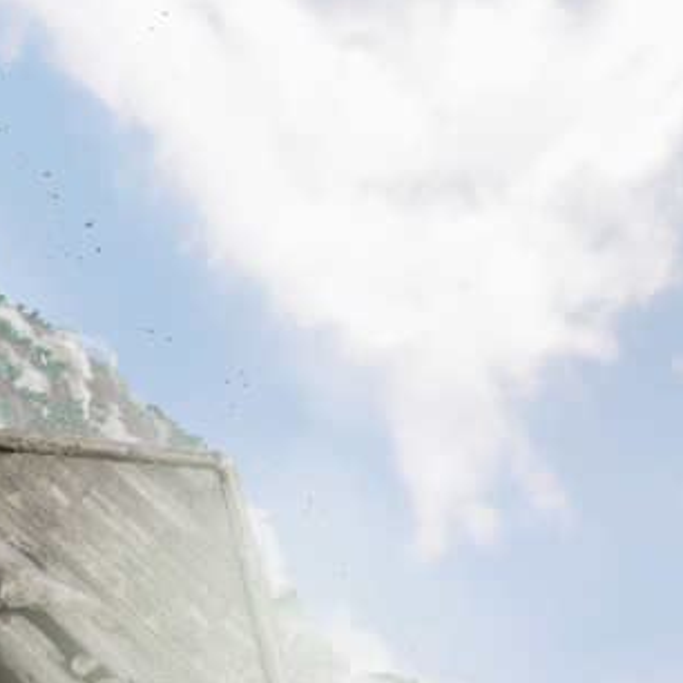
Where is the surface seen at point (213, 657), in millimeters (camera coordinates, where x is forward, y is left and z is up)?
(9808, 1886, -4671)

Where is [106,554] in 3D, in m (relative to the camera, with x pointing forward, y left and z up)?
(10.55, 3.64, -3.36)

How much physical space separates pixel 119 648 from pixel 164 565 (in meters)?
1.95

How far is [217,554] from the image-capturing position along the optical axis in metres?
10.7

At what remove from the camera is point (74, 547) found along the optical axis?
34.6ft

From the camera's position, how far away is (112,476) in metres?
11.3

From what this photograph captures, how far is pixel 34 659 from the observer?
24.1 feet

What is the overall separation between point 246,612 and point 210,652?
77cm

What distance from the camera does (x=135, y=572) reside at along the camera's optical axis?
1043 centimetres

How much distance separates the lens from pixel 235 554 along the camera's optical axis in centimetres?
1078

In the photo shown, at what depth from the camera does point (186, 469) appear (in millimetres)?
11568

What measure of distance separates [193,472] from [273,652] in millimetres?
3239

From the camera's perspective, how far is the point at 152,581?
34.1 feet

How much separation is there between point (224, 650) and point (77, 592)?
2.34 meters

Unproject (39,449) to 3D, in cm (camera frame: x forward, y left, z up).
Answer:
(1142, 495, -188)

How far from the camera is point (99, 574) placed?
10354 millimetres

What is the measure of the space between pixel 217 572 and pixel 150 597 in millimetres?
1051

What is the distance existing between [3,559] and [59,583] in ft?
2.34
